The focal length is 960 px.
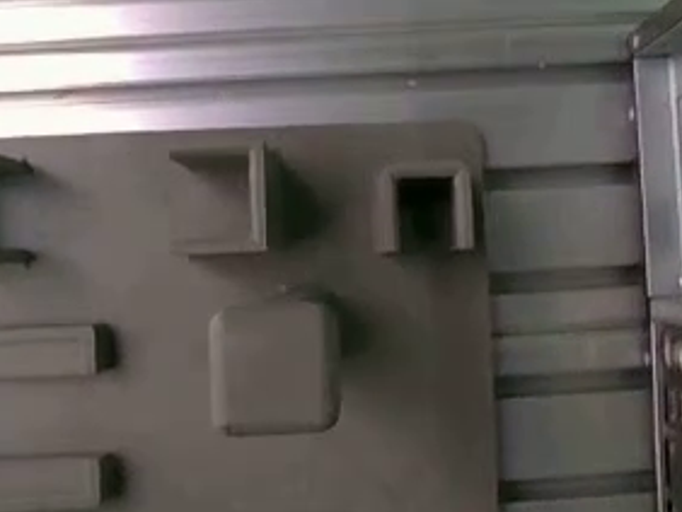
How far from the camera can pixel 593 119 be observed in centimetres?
36.4

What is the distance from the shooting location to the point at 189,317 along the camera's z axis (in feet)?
1.18

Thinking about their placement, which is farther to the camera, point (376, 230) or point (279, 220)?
point (279, 220)

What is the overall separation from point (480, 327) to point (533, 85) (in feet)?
0.31

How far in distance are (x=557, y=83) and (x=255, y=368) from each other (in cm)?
19.9

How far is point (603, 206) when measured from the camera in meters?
0.36

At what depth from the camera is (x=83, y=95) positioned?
0.37 m

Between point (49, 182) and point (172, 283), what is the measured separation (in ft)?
0.19

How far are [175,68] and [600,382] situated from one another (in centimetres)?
20.2

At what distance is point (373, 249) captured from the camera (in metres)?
0.36

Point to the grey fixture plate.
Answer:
(354, 428)

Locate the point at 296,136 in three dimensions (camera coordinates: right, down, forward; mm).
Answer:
(-16, -45, 359)

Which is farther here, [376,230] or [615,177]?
[615,177]

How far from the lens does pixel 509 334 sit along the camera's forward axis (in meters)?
0.37

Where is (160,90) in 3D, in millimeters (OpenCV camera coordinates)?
(-68, -63, 367)

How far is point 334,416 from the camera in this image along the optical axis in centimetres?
22.3

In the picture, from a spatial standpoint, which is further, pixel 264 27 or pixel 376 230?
pixel 264 27

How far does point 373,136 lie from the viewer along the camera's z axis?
35.8 centimetres
